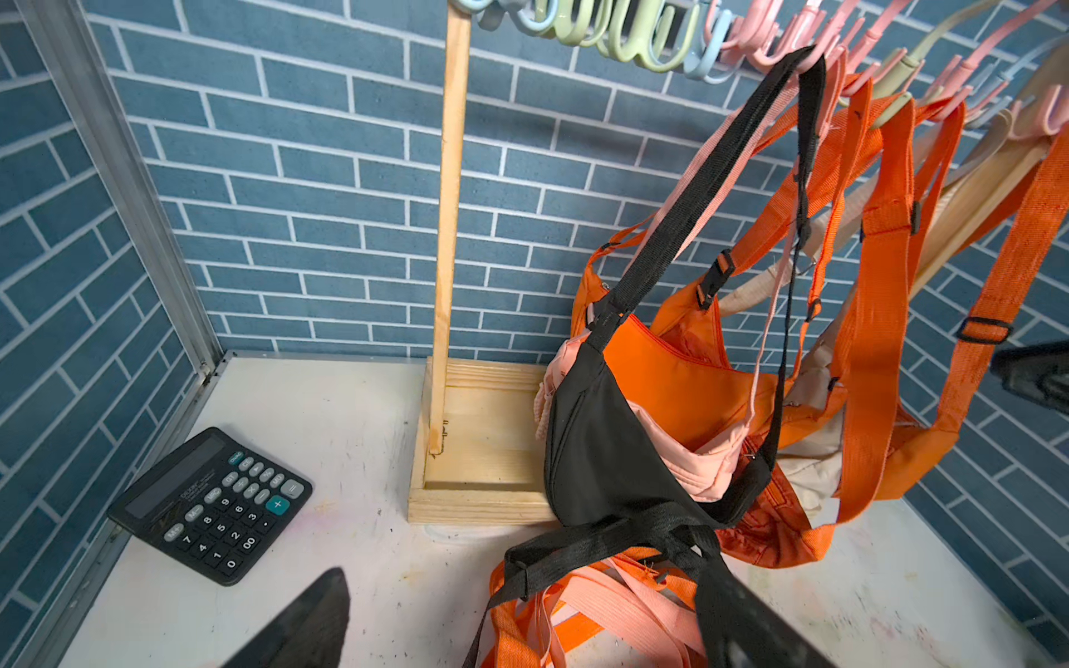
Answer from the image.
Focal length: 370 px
What's the minimum gripper opening that fits around the calculator seen at (x=211, y=506)? Tell me briefly.
Approximately 0.150 m.
What's the camera depth reading for the calculator seen at (x=211, y=506)? Tell me briefly.
Roughly 0.406 m.
